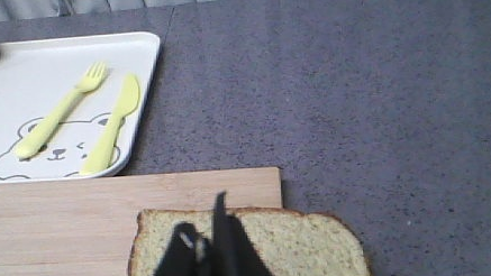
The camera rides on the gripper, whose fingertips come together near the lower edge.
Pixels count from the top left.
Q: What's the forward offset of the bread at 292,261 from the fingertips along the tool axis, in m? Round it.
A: approximately 0.17 metres
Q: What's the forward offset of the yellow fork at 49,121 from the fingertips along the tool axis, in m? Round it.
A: approximately 0.39 metres
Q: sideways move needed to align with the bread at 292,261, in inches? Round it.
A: right 2 inches
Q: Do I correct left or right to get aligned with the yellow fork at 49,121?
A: left
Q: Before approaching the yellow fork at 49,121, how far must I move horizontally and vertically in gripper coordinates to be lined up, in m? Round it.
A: left 0.15 metres / down 0.12 metres
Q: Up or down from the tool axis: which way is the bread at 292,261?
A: down
